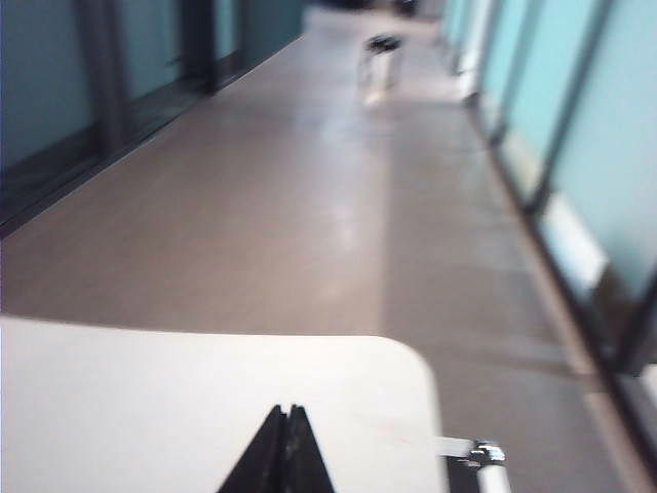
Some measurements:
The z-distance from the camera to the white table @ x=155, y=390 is 37.3 cm.
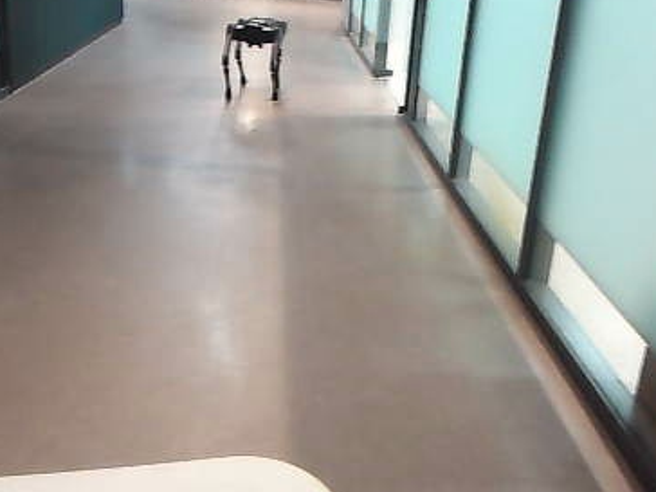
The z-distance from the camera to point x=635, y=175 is 190.5 cm.
